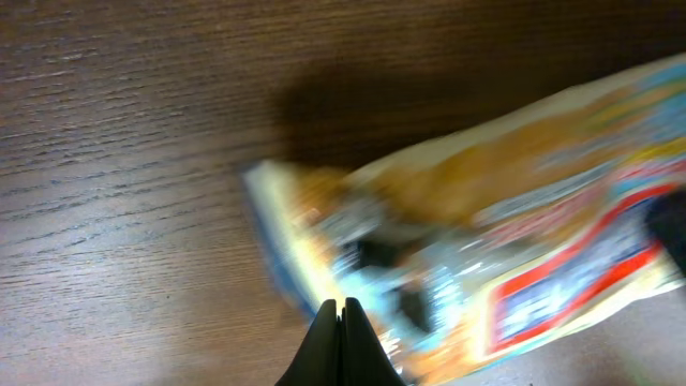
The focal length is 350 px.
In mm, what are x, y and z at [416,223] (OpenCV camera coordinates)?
(25, 10, 119)

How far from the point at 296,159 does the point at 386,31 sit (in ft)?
0.160

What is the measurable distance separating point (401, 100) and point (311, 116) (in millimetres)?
29

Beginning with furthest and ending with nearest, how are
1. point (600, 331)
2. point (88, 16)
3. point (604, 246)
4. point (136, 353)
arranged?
point (600, 331) > point (136, 353) > point (604, 246) > point (88, 16)

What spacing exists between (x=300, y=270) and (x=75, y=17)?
105 mm

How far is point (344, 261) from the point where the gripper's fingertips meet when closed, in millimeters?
30

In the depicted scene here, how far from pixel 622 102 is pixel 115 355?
23.8cm

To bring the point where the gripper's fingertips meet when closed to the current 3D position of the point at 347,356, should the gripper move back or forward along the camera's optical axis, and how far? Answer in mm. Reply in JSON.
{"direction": "back", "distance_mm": 31}

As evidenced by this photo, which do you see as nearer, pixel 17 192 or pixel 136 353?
pixel 17 192

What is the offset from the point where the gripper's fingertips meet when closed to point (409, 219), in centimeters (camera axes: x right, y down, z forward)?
(2.3, -2.5, 2.4)

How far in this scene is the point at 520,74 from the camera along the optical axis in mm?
112

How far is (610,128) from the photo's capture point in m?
0.117

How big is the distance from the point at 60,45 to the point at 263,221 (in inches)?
3.07

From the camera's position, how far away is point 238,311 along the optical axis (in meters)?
0.162

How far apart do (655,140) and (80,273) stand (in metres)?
0.217

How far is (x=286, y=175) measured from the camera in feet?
0.398

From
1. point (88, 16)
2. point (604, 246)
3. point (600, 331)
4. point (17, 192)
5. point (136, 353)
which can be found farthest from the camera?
point (600, 331)

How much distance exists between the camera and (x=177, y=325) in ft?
0.529

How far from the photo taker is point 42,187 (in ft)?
0.366

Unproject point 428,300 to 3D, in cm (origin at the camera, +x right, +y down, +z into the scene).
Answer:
(3.1, 3.9, 12.7)

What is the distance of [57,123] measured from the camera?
0.101 metres

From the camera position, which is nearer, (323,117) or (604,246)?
(323,117)

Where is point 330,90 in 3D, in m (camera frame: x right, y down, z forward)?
(-0.004, -0.031, 0.106)

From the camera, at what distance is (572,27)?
10.5 cm

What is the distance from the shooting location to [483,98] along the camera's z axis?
11.5 cm

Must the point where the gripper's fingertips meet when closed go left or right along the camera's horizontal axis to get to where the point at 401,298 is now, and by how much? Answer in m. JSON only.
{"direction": "right", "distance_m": 0.022}

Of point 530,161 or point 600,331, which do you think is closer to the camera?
point 530,161
